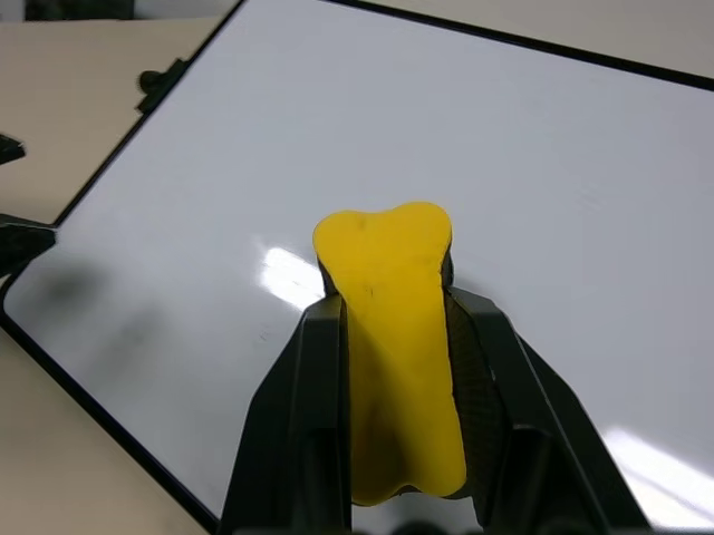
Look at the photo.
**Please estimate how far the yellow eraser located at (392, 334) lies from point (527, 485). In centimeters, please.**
3.8

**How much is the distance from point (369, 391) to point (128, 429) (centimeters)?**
7.7

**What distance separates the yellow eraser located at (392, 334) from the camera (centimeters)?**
9.2

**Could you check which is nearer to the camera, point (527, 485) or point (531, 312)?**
point (527, 485)

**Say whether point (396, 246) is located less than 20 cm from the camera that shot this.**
Yes

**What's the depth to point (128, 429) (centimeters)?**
12.3

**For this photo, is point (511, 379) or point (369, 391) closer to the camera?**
point (511, 379)

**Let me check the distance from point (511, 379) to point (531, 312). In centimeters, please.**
6.0

